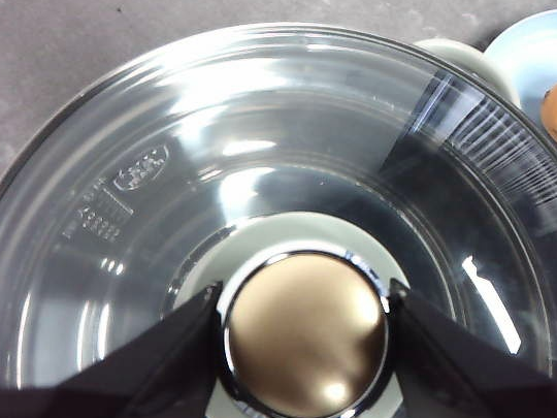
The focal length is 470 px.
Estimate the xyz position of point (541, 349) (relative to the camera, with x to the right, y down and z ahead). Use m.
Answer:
(0.100, 0.053, 0.175)

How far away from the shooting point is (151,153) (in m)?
0.175

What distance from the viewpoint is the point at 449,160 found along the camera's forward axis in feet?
0.586

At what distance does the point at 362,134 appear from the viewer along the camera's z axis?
18.1 centimetres

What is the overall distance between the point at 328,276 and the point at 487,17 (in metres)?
0.339

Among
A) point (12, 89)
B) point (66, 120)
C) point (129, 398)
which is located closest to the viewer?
point (129, 398)

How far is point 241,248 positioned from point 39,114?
10.63 inches

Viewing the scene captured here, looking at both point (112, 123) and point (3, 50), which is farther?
point (3, 50)

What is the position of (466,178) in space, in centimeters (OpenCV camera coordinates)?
(7.3, -1.2, 17.9)

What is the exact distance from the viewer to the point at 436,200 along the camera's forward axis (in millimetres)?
184

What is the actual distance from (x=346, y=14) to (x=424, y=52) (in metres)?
0.212

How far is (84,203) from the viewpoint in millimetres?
174

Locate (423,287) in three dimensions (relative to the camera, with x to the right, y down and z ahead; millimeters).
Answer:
(58, 31, 184)

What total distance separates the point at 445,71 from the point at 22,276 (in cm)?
16.5

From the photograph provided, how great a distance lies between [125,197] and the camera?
178 mm

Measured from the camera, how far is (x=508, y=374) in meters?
0.081

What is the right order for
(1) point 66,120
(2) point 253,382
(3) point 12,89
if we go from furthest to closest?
(3) point 12,89
(1) point 66,120
(2) point 253,382

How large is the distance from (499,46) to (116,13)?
0.286 meters

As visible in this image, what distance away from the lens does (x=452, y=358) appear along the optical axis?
85 millimetres

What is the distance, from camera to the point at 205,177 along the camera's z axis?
183mm

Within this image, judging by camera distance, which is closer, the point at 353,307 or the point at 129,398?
the point at 129,398

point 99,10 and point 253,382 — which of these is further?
point 99,10

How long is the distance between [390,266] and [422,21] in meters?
0.290
